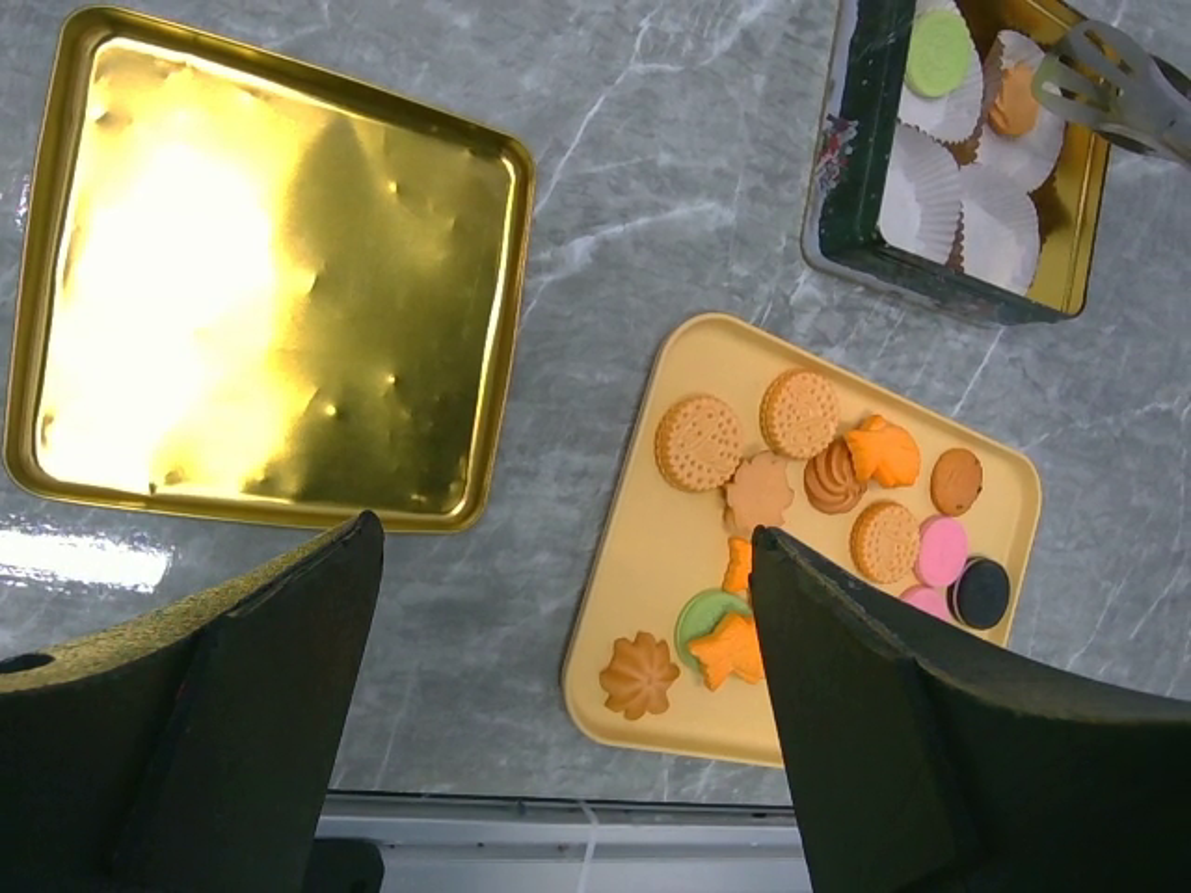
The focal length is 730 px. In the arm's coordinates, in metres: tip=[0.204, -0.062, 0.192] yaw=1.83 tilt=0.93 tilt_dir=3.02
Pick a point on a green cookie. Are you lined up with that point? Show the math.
Green cookie: at (940, 53)
Where the gripper would land if lowered straight down: (392, 476)
Offset right in the picture ≈ 0.300 m
Offset up in the picture ≈ 0.235 m
Picture right, in the arm's axes = (cos(yaw), sin(yaw)) = (cos(1.83), sin(1.83)) = (-0.256, 0.967)
Picture up, in the arm's axes = (-sin(yaw), cos(yaw)) = (-0.967, -0.256)
Move = offset right * picture right + offset up * picture up = 0.300 * (-0.256, 0.967) + 0.235 * (-0.967, -0.256) = (-0.304, 0.230) m
Goal = tip + move = (0.204, -0.062) + (-0.304, 0.230) = (-0.100, 0.168) m
Distance to move = sqrt((-0.304)^2 + 0.230^2) = 0.381 m
Lined up (within 0.02 m)? 0.381 >= 0.02, so no
